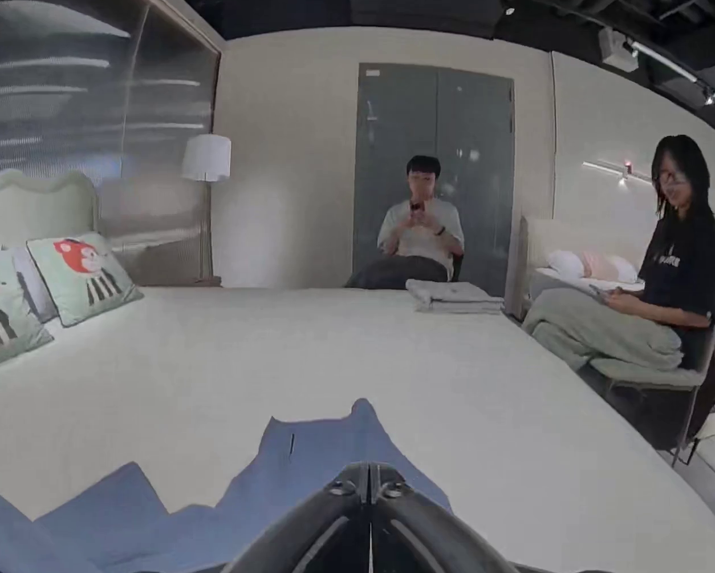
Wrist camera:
(1) Going by depth from the camera, is the spot at (277, 229) the nearer one relative to the spot at (101, 261)? Return a boolean.
Solution: false
(2) Kindly provide the distance between the spot at (371, 233) and the spot at (101, 261).
Solution: They're about 2.17 meters apart.
(3) Is the camera more than 1 meter away from the spot at (371, 233)? Return a boolean.
Solution: true
